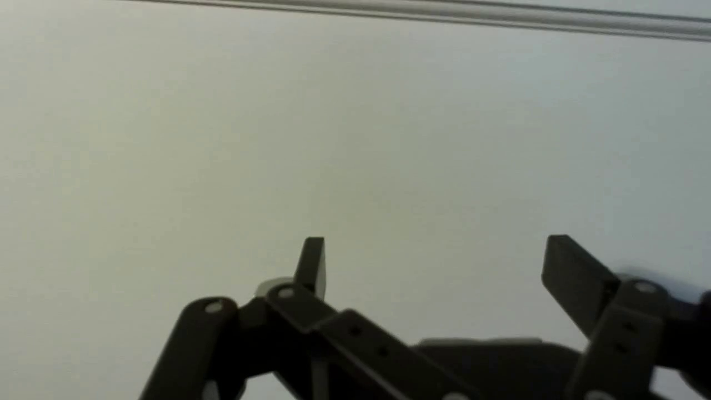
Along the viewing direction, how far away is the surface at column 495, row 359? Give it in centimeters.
~9.2cm
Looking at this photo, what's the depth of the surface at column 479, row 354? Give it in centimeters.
~9.4cm
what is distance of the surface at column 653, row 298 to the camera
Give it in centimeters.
~11.2cm
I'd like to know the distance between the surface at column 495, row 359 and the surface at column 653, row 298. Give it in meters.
~0.055m
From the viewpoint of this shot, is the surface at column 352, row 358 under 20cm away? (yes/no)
Yes
